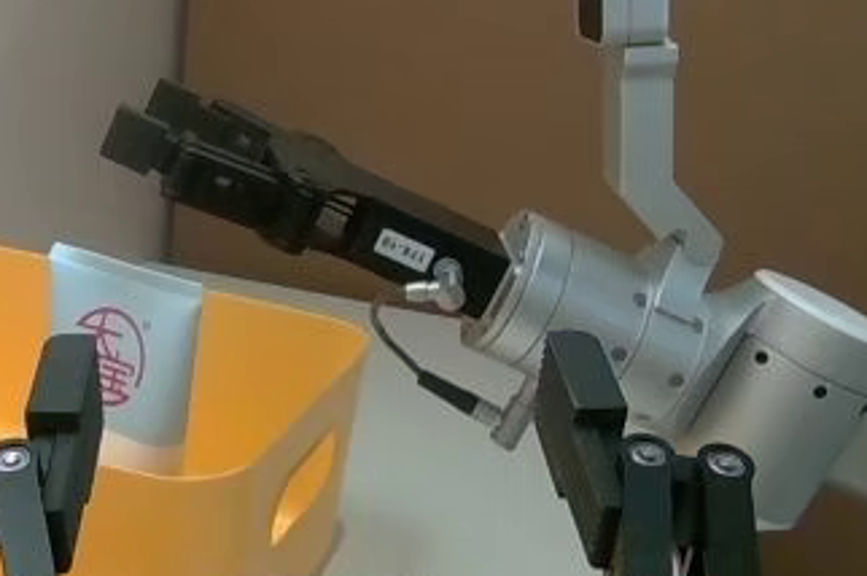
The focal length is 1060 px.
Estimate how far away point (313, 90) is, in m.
0.973
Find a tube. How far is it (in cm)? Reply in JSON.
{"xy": [130, 359], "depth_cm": 41.2}
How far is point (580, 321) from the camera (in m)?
0.373
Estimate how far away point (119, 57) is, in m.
0.918
